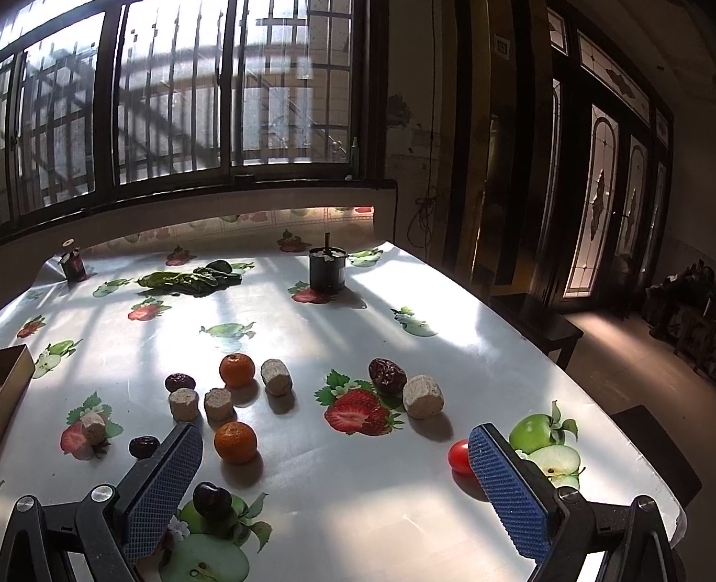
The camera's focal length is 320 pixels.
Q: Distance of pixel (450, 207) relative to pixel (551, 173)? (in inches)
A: About 36.6 in, straight-line.
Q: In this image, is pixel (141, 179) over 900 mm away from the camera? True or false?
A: true
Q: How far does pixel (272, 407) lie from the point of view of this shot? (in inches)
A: Looks like 10.4 in.
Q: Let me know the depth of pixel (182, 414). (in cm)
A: About 22.9 cm.
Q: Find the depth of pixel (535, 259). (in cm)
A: Around 145.6 cm.
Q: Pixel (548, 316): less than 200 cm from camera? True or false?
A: true
